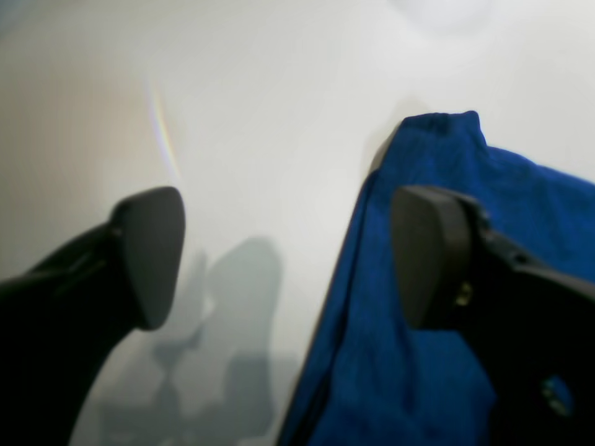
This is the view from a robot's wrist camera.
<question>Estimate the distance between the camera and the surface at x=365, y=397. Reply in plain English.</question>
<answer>Roughly 18.9 cm from the viewpoint.</answer>
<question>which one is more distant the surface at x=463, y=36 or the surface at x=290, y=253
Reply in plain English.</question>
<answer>The surface at x=463, y=36 is deeper.</answer>
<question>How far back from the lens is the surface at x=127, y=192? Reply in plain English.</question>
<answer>Estimated at 17.5 cm.</answer>
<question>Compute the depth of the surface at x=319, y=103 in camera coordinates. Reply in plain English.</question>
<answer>Maybe 20.2 cm.</answer>
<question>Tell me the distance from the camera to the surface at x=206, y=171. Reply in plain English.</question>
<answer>The depth is 18.5 cm.</answer>
